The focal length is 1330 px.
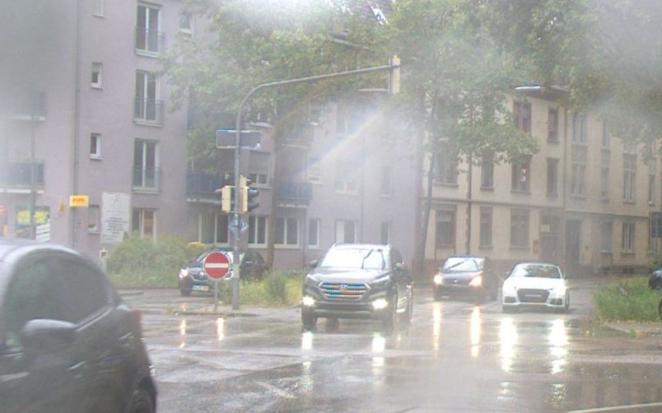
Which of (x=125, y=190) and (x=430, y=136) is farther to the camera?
(x=430, y=136)

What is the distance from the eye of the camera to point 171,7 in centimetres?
5890

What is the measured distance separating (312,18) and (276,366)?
26072 millimetres

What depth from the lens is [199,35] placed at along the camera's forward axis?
60241 mm

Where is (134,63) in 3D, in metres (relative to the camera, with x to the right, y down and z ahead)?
(-8.04, -5.65, 57.32)

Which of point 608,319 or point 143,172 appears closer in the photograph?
point 608,319

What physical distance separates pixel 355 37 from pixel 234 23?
530cm

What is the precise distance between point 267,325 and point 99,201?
26.7m

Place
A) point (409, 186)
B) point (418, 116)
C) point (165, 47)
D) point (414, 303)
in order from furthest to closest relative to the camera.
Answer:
point (409, 186) > point (418, 116) > point (165, 47) > point (414, 303)

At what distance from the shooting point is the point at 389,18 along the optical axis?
65576 millimetres

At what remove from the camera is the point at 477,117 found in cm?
6832

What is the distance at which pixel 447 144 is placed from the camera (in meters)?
65.1

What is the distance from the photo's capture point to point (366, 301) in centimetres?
2639

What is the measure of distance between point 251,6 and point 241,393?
83.3 feet

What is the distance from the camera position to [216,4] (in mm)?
56821

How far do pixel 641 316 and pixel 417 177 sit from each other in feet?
137

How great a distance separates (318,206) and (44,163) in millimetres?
15757

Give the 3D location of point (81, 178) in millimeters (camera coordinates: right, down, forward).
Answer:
(-9849, -1053, 55139)

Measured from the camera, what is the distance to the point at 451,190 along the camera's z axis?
7534 centimetres

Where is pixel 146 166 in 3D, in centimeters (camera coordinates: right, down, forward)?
(-770, -158, 5792)

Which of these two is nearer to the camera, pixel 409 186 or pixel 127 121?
pixel 127 121

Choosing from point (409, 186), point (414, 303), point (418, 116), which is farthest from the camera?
point (409, 186)

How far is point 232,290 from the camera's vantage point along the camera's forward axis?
99.6 ft
